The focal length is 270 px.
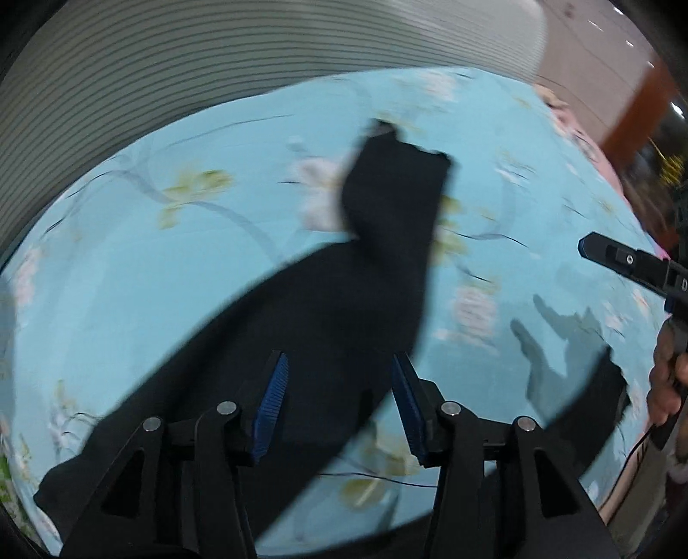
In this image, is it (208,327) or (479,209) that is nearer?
(208,327)

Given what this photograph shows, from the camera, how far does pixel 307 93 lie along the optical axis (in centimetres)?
25.2

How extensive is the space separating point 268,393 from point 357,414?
100 mm

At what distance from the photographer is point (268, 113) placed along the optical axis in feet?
0.766

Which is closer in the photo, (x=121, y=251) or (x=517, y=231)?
(x=121, y=251)

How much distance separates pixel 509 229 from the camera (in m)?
0.238

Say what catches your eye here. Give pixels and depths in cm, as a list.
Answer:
- black pants [326,310]: 18.0 cm
- turquoise bedsheet [128,275]: 16.1 cm

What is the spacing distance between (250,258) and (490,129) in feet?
1.212

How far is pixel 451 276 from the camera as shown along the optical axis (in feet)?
0.695

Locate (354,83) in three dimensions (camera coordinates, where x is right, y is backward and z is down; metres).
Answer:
(0.020, -0.270, -0.267)

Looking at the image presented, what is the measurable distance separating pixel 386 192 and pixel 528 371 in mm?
204

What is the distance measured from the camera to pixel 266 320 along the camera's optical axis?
173mm

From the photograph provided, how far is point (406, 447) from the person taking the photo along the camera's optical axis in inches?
6.41

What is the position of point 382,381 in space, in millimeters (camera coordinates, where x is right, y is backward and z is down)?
(30, -175, 65)

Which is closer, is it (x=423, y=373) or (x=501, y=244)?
(x=423, y=373)

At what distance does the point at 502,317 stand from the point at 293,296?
178 millimetres

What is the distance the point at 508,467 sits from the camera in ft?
0.180

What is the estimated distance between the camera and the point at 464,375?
7.04 inches
